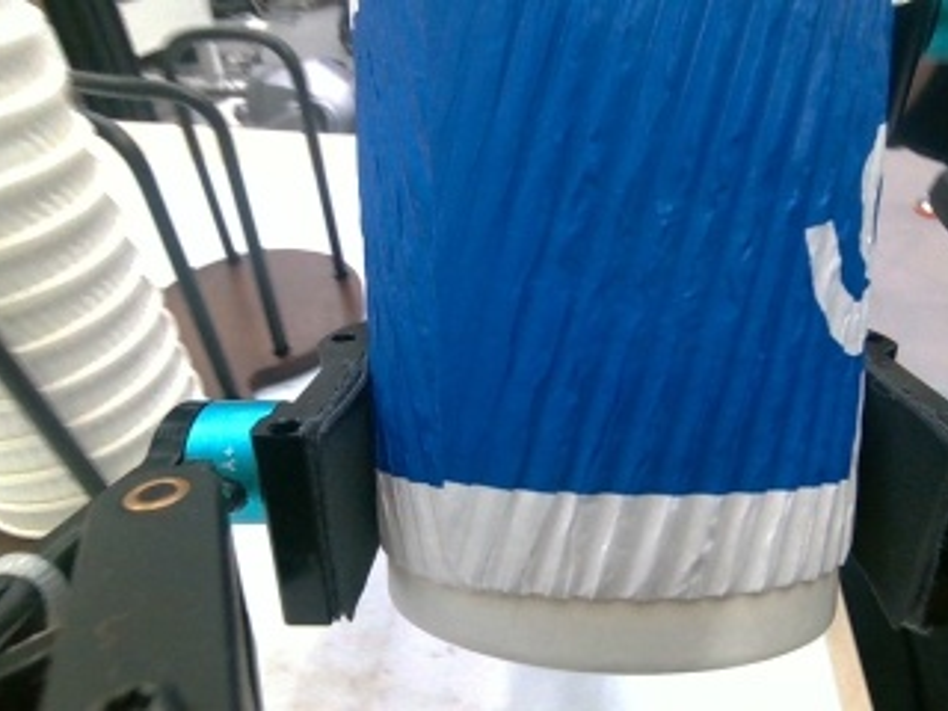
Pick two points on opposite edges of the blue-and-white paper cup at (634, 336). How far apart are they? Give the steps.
Real size ≈ 5.8 cm
Edges: (374, 336), (863, 336)
Size in pixels = 863 − 374 = 489 px
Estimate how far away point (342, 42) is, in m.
2.933
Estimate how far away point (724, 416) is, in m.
0.069
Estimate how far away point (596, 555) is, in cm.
7.1
